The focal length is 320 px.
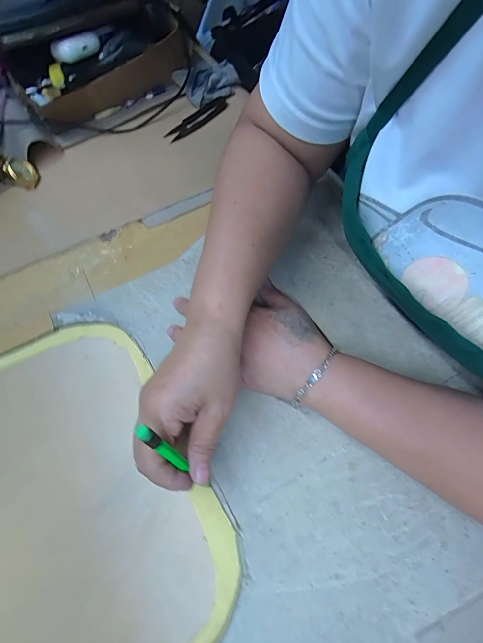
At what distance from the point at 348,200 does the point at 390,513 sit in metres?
0.247

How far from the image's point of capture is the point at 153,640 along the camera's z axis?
0.709 feet

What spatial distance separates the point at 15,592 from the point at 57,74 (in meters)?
0.530

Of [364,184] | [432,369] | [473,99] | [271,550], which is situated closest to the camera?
[473,99]

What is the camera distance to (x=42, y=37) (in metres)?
0.363

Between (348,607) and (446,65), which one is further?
(348,607)

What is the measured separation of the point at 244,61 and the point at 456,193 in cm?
52.8

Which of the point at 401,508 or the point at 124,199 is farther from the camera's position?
the point at 124,199

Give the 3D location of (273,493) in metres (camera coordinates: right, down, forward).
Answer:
(0.025, 0.135, 0.250)

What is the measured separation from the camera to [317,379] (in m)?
0.237

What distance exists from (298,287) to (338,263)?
51 mm

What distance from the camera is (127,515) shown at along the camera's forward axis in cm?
24.9

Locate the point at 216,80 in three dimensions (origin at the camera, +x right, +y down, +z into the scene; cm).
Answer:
(-3.5, -33.4, 43.9)

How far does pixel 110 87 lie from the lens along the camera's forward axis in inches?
16.00

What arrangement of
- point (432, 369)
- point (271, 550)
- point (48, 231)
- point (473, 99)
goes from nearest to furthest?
point (473, 99) → point (271, 550) → point (432, 369) → point (48, 231)

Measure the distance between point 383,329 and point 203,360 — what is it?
191 mm

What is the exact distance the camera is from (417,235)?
20.6 centimetres

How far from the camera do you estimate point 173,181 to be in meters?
0.408

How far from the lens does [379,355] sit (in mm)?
298

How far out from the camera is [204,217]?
355 millimetres

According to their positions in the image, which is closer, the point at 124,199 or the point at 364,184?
the point at 364,184

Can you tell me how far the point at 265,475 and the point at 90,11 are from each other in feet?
1.701

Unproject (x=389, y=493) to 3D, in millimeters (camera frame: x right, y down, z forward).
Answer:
(117, 136, 251)
